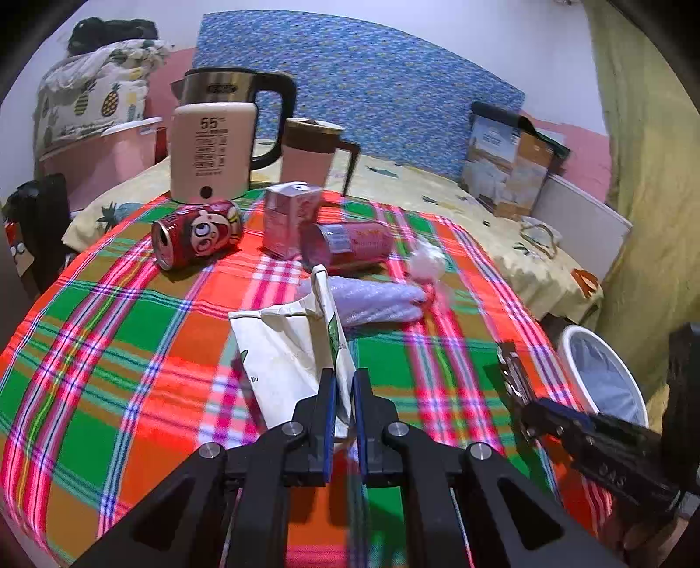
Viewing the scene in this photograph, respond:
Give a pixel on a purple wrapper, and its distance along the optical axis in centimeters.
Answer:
(376,302), 20.2 centimeters

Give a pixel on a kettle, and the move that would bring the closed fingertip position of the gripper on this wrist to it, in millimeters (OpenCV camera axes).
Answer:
(210,153), offset (-194, -253, 172)

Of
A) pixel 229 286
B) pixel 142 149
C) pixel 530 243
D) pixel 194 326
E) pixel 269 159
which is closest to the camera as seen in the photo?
pixel 194 326

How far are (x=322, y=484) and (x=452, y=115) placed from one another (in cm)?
172.2

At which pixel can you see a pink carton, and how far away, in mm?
(288, 219), 243 mm

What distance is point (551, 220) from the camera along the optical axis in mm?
1115

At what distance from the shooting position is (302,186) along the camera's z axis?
0.818ft

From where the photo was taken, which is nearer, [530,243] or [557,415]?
[557,415]

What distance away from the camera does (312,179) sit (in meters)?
0.371

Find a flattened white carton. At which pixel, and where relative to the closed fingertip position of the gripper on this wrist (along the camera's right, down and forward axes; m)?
[284,350], offset (-0.033, -0.012, 0.007)

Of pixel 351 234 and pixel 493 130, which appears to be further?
pixel 493 130

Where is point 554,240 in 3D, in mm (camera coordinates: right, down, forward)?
(1024, -325, 1013)

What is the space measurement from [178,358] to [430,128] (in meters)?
1.623

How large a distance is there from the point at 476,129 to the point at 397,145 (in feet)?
1.603

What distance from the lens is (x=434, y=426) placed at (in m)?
0.162

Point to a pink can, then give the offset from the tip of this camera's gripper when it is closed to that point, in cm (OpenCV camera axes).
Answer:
(351, 245), offset (0.4, -9.1, 11.3)

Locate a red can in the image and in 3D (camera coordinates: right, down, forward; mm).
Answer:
(197, 236), at (-131, -62, 205)

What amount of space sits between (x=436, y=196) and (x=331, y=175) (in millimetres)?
462

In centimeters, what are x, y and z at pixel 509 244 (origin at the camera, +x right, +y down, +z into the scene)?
(55.2, -21.3, 78.5)

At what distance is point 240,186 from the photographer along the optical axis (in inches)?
14.98

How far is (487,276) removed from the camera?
1.184ft

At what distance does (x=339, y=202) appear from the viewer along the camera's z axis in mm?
440

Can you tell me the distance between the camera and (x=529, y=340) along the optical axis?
0.265m
